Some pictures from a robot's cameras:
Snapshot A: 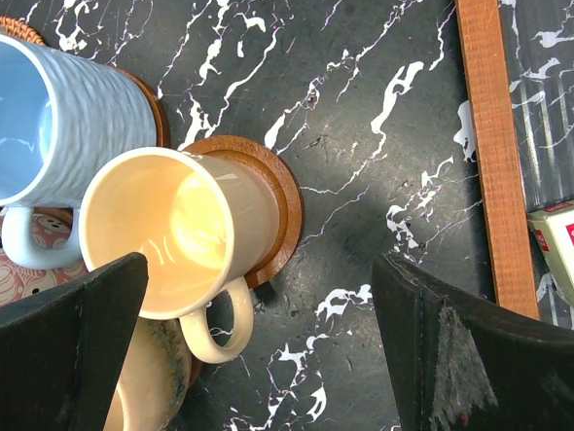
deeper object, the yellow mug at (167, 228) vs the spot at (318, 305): The spot at (318, 305).
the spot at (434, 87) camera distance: 25 cm.
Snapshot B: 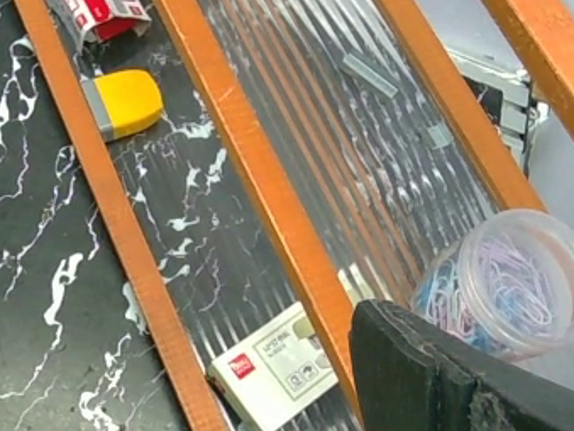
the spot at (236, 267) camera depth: 47 cm.
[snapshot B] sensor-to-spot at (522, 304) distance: 30 cm.
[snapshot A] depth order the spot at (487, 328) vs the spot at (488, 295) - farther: The spot at (488, 295).
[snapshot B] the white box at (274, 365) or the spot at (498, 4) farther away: The white box at (274, 365).
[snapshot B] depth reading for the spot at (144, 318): 41 cm.
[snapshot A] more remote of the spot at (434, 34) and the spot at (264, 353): The spot at (264, 353).
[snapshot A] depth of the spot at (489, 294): 25 cm.
